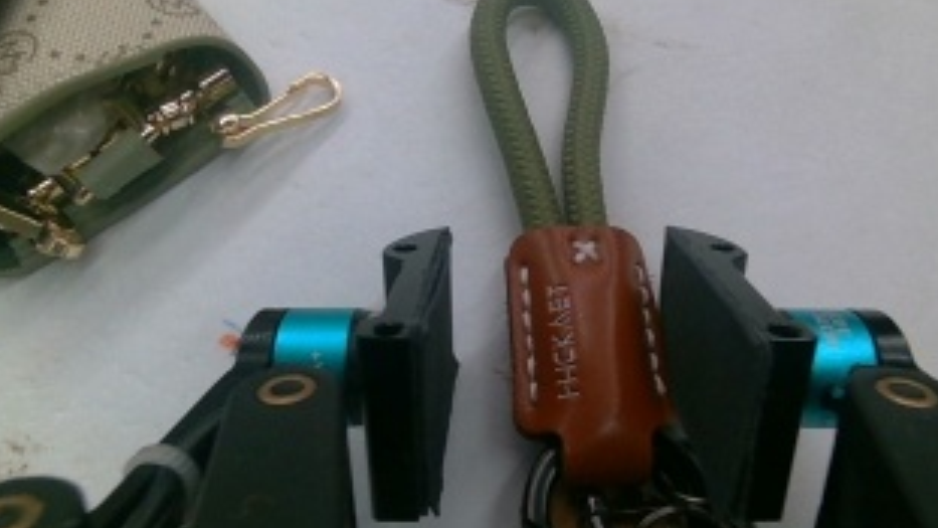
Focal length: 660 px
**Question:** Suppose the robot picks up the brown tag at (586, 351), then the pouch. Which way does its hand move between the picks, left or right?
**Answer:** left

**Question:** Should the camera swing right or left to carry the pouch away from the centre of the view?
**Answer:** right

